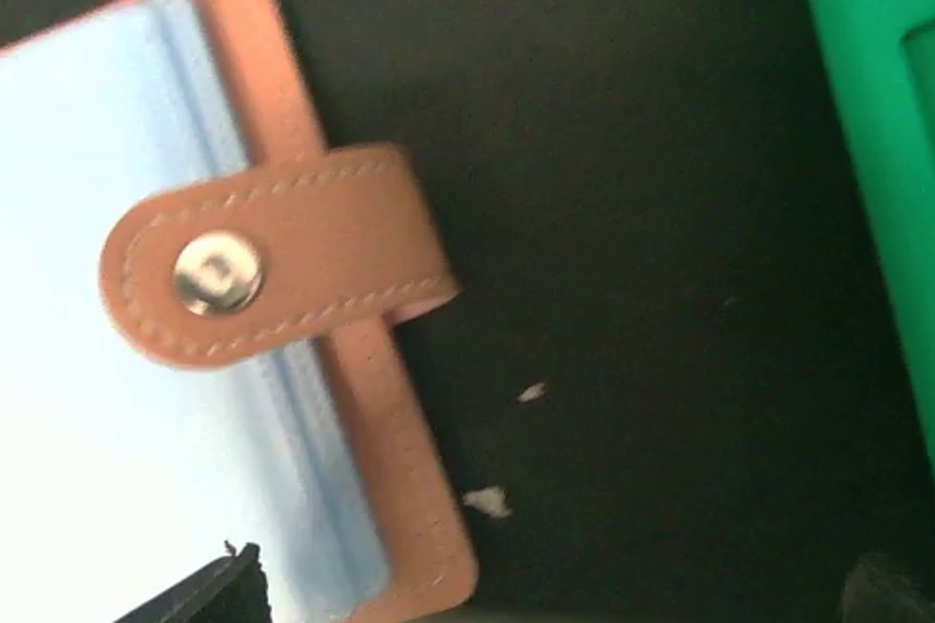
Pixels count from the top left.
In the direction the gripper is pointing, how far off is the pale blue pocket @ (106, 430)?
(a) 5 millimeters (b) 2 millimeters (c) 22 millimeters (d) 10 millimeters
(c) 22 millimeters
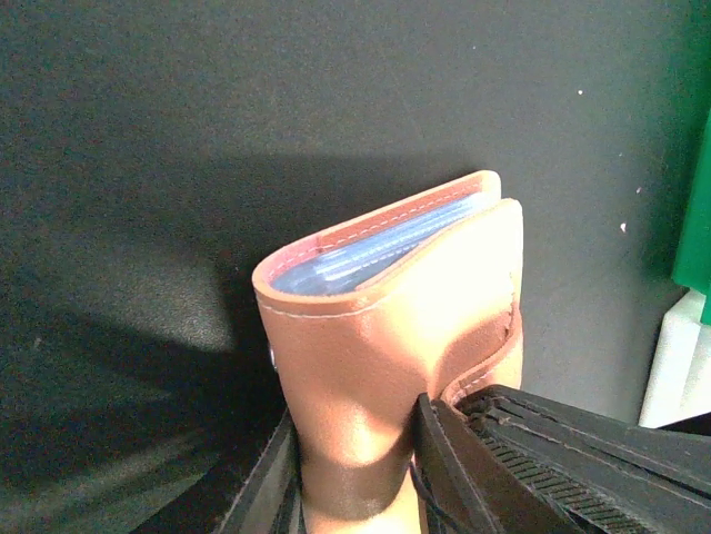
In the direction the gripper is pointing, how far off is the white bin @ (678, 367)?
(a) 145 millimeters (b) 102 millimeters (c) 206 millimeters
(a) 145 millimeters
